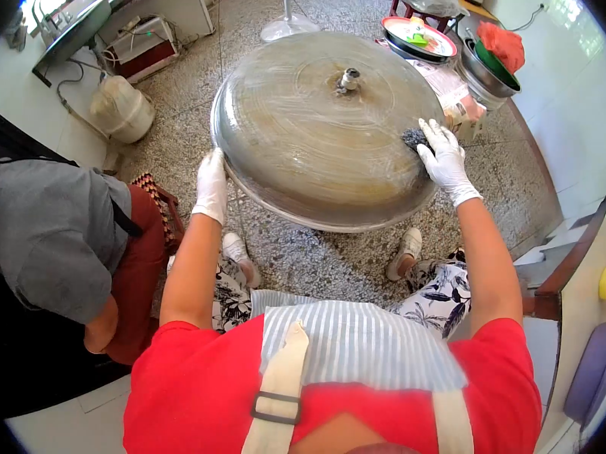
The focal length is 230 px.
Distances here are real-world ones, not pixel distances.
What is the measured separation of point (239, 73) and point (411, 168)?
0.39 metres

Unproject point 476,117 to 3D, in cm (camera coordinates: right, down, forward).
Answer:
(68.4, -43.3, 65.3)

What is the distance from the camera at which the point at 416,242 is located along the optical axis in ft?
2.78

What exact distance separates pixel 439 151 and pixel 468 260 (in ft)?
0.61

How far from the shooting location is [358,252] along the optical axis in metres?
0.88

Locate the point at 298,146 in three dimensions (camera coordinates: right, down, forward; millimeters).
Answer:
(-8, -131, 363)

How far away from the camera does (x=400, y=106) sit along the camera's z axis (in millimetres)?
398

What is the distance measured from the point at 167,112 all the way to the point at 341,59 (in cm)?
109.7

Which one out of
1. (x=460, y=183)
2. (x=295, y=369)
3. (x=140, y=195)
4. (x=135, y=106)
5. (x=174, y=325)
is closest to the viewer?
(x=295, y=369)

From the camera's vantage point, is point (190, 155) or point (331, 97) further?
point (190, 155)

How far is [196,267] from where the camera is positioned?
324mm

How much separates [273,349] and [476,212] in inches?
13.19

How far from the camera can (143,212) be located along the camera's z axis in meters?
0.51

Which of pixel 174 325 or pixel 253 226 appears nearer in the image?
pixel 174 325

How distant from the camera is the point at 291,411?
5.41 inches

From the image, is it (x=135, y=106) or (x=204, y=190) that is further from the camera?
(x=135, y=106)

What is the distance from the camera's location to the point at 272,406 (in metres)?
0.14

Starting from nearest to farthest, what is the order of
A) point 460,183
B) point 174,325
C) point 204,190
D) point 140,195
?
1. point 174,325
2. point 460,183
3. point 204,190
4. point 140,195

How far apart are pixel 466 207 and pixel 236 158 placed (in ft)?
1.30

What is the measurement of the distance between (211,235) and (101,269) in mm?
230

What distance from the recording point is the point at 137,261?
50.4 cm

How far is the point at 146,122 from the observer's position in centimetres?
93.9

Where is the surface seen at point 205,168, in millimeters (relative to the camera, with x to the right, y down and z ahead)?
(-172, -103, 378)
